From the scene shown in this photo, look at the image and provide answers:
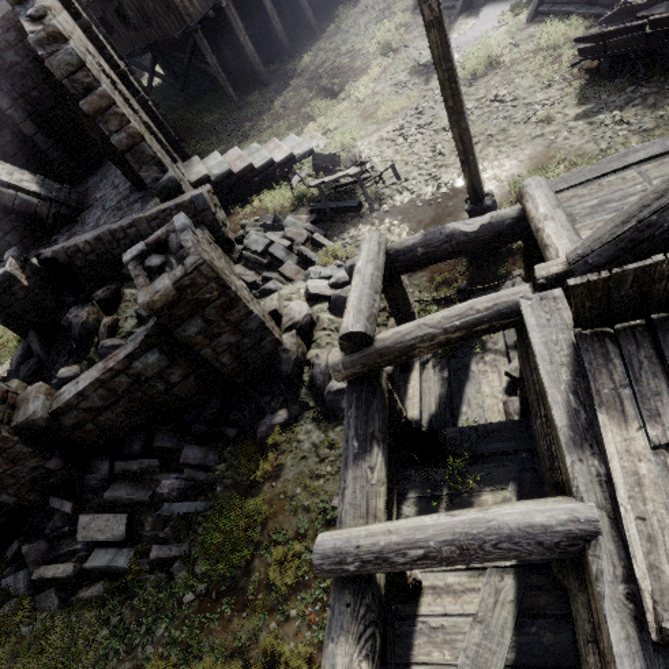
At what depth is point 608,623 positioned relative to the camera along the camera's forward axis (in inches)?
94.4

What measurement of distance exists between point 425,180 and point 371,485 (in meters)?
9.97

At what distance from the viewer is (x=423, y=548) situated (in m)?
3.37

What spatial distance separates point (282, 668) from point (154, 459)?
4.53 m

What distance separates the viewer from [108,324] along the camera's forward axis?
34.5ft

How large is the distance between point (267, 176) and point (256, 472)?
466 inches

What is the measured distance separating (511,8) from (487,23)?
939mm

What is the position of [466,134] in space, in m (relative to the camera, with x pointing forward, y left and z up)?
(7.78, -2.33, 3.48)

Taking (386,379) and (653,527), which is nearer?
(653,527)

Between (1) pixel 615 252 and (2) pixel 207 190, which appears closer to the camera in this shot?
(1) pixel 615 252

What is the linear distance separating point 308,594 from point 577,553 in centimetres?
471

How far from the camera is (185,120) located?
1001 inches

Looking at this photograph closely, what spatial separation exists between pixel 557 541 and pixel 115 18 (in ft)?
108

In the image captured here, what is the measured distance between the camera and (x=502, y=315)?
4.29 m

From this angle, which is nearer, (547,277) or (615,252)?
(615,252)

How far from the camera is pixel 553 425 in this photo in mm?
3341

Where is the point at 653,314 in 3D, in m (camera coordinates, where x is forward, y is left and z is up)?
(3.33, -2.49, 0.15)

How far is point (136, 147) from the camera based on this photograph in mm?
12364

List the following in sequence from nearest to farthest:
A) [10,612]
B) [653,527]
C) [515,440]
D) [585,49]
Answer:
[653,527]
[515,440]
[10,612]
[585,49]

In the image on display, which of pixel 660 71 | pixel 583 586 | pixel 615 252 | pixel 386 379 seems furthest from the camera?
pixel 660 71

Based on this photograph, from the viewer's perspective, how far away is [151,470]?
28.3ft

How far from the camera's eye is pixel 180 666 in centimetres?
621

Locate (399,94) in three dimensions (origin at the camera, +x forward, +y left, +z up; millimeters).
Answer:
(16583, -2454, 8789)
